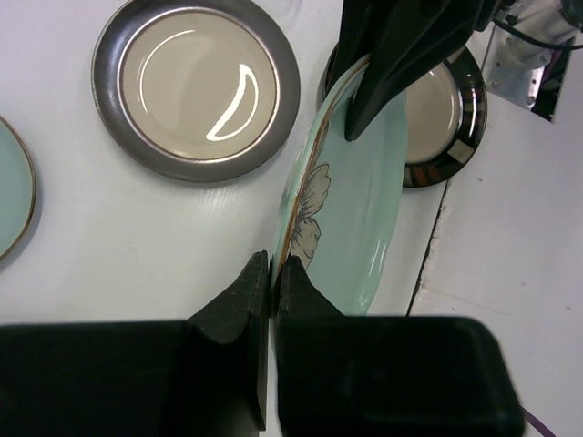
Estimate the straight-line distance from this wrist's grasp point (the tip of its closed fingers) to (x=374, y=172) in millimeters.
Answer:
127

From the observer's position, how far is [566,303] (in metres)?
0.50

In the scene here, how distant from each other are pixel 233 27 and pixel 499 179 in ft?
1.30

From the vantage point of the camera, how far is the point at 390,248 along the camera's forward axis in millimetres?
454

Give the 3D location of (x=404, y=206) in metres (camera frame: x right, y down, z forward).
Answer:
(0.140, -0.016, 0.460)

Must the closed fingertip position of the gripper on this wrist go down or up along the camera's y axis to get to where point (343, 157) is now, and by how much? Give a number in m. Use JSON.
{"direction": "up", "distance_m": 0.053}

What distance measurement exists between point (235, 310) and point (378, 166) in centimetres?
18.8

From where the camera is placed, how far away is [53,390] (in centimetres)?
3.0

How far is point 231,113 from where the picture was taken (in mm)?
412

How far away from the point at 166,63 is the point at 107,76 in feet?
0.21

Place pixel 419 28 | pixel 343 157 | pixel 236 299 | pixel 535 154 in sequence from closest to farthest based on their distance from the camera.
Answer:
pixel 236 299
pixel 419 28
pixel 343 157
pixel 535 154

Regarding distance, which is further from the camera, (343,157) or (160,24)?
(160,24)

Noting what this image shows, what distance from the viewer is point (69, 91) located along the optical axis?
1.270 ft

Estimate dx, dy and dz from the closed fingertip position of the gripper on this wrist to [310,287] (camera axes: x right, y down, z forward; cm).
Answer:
(1.1, 0.1, -4.5)

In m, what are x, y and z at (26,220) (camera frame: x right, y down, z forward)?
(-0.273, 0.002, 0.360)

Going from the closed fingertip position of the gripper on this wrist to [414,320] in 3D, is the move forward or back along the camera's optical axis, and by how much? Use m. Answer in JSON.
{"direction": "back", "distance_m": 0.114}

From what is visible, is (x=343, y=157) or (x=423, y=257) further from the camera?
(x=423, y=257)

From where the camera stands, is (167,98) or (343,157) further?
(167,98)

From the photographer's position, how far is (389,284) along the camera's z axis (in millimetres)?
452

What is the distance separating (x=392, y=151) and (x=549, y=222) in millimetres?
381

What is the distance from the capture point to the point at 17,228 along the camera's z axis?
36.8 centimetres

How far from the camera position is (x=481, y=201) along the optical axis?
47.8 centimetres

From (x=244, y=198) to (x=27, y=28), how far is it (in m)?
0.29

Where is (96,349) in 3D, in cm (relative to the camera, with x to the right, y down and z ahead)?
(-1.8, 1.2, 3.3)

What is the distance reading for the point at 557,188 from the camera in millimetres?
502

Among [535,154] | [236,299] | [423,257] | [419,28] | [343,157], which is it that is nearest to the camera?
[236,299]

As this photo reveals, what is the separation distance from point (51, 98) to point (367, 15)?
37.6 cm
